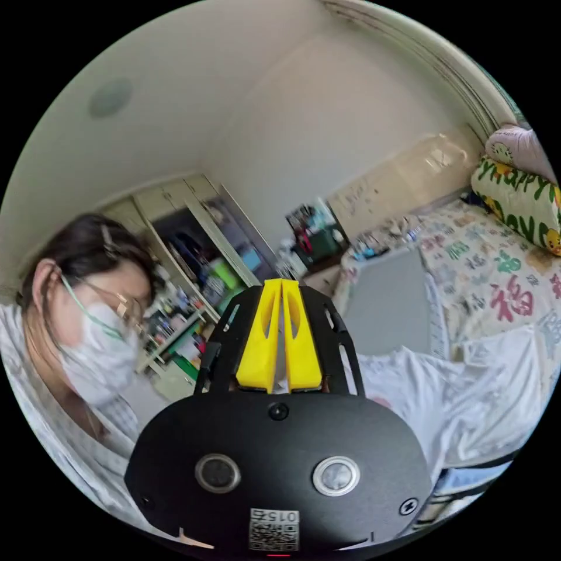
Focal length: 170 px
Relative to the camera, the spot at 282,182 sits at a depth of 2.07 metres.
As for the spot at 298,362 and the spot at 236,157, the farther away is the spot at 236,157.
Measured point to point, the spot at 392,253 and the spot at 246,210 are 2.34 metres apart.
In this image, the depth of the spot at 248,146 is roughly 1.92 metres.
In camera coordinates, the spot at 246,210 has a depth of 2.64 metres.
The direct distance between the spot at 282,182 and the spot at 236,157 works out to 0.92 metres.
